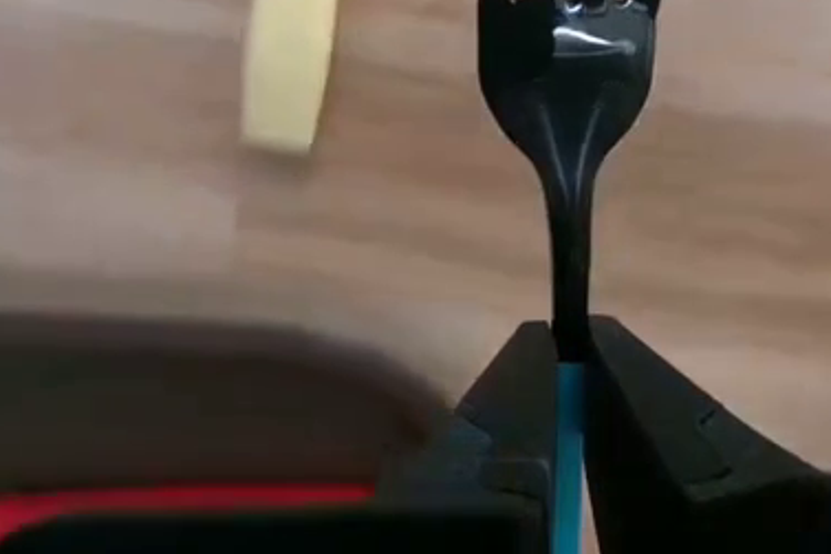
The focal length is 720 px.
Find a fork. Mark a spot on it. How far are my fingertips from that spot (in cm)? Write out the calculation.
Where the fingertips would meet: at (561, 345), depth: about 10.9 cm
Fork: at (565, 45), depth: about 9.6 cm
Ahead = object depth - fingertip depth = 9.6 - 10.9 = -1.3 cm
Right of the fingertips: about -0.1 cm
Down from the fingertips: about -4.2 cm
Straight-line distance = sqrt(ahead^2 + right^2 + down^2) = sqrt((-1.3)^2 + (-0.1)^2 + (-4.2)^2) = 4.4 cm
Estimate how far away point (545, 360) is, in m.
0.087
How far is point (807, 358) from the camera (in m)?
0.210
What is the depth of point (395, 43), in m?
0.184
